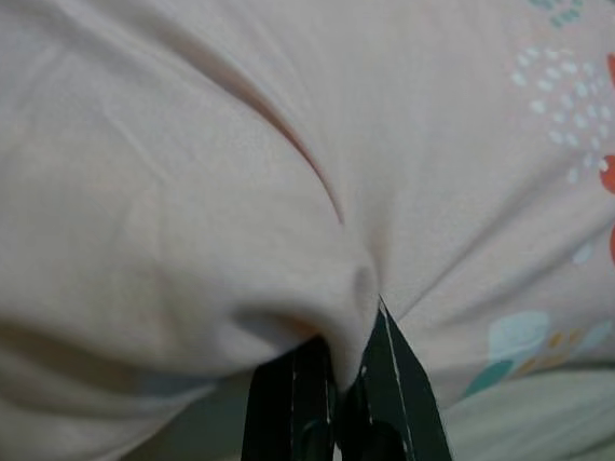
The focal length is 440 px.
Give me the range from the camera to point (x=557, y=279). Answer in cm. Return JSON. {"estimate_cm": 13.7}
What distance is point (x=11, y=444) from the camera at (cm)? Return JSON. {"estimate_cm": 7.5}
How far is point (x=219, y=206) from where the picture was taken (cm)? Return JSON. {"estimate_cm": 7.1}
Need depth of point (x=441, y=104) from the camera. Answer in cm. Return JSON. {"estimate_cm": 12.6}
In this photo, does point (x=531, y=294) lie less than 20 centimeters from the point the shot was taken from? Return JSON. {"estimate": true}
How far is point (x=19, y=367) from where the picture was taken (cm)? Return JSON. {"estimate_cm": 6.7}
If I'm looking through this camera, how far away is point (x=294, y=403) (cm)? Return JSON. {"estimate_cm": 6.8}
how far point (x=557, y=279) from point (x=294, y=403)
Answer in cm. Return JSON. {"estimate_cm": 10.6}
